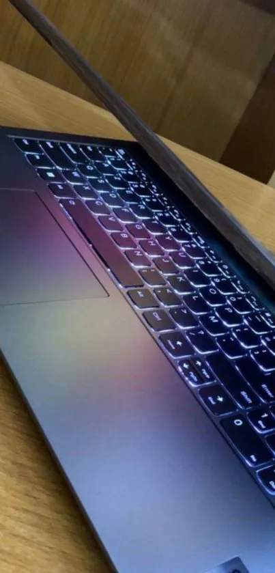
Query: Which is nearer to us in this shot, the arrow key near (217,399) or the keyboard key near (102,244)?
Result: The arrow key.
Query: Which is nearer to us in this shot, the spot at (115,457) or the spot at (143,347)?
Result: The spot at (115,457).
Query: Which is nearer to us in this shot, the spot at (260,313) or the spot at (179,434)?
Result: The spot at (179,434).
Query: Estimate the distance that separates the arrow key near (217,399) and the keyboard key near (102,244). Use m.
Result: ~0.119m.
